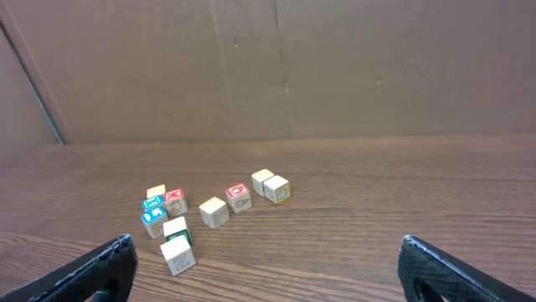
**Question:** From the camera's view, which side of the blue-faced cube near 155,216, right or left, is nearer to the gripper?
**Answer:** right

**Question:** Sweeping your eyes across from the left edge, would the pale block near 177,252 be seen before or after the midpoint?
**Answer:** before

